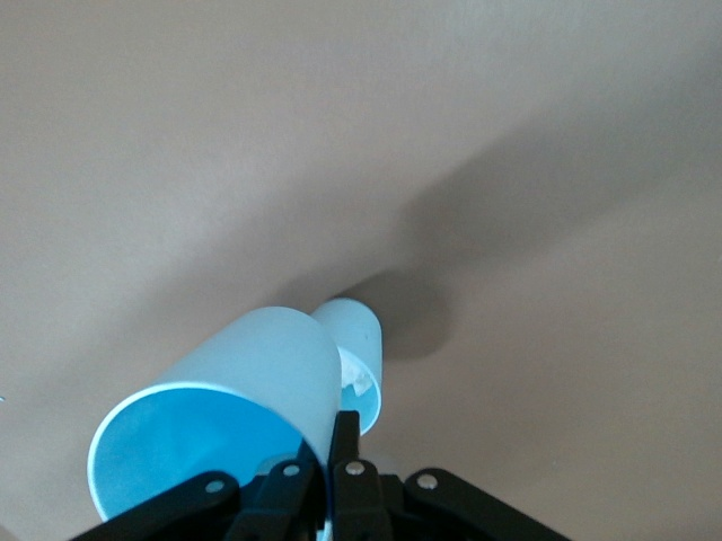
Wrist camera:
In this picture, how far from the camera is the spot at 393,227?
30.3 centimetres

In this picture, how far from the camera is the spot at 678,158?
25.9 centimetres

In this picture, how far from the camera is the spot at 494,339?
32.4 centimetres

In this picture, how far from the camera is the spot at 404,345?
33.3 centimetres

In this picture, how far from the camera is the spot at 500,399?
34.3 centimetres

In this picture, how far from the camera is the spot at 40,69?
28.5 centimetres

